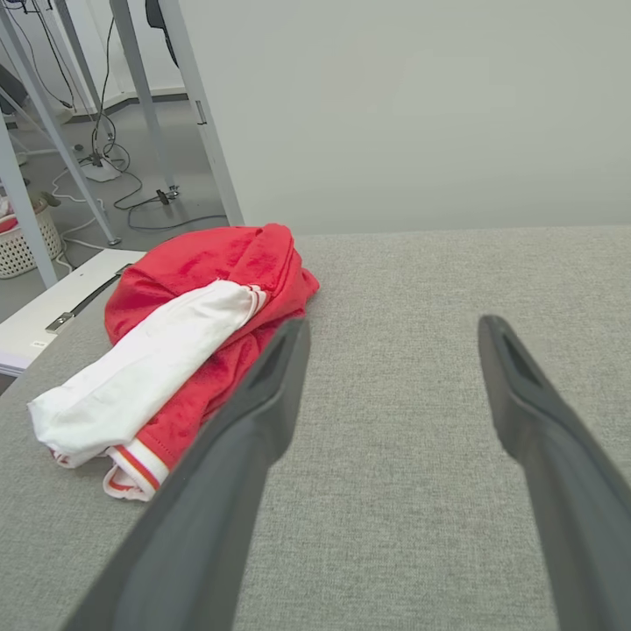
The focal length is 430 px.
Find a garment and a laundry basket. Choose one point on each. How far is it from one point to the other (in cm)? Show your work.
Garment: pixel (203, 301), depth ≈ 25.2 cm
Laundry basket: pixel (1, 252), depth ≈ 112.7 cm
Offset in the image plane ≈ 92.9 cm
Depth offset = 112.7 − 25.2 = 87.5 cm
Distance = √(offset in the image plane² + depth offset²) = √(92.9² + 87.5²) = 127.6 cm
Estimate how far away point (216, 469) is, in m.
0.07
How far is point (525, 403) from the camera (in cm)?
7.8
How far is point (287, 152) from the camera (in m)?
0.66
